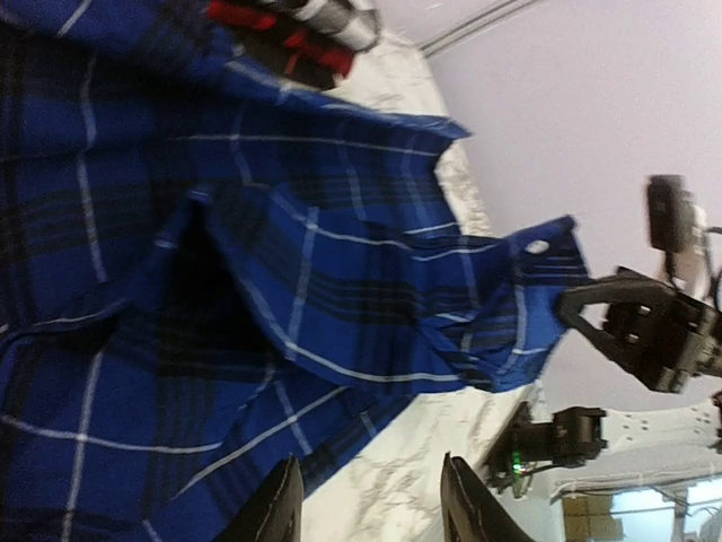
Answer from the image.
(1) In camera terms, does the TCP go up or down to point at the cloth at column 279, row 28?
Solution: up
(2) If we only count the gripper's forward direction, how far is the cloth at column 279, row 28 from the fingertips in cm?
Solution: around 26.6 cm
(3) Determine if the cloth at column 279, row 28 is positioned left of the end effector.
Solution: yep
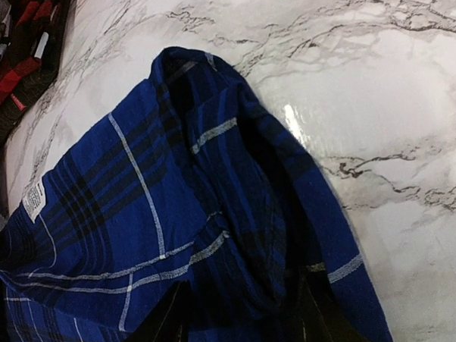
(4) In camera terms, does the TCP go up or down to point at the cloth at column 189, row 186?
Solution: up
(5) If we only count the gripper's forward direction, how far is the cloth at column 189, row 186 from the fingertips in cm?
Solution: around 2.6 cm
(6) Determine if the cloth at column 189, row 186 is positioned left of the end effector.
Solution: yep
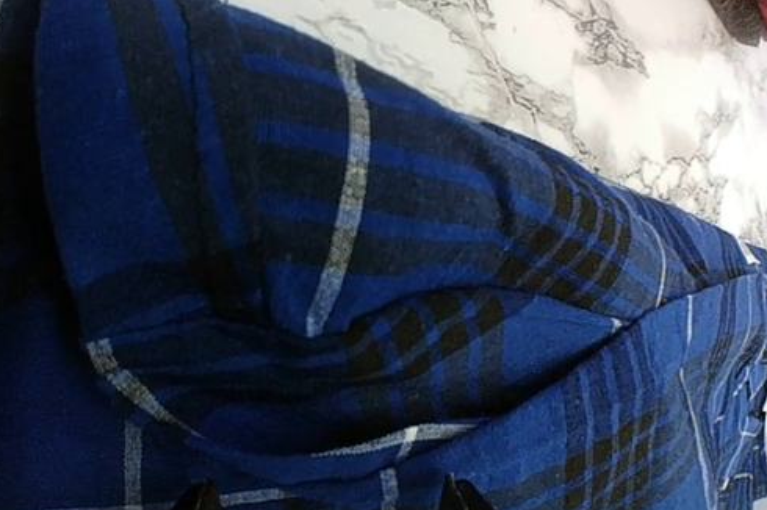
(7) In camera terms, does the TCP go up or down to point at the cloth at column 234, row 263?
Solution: up
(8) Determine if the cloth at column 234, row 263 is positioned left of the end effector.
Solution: yep
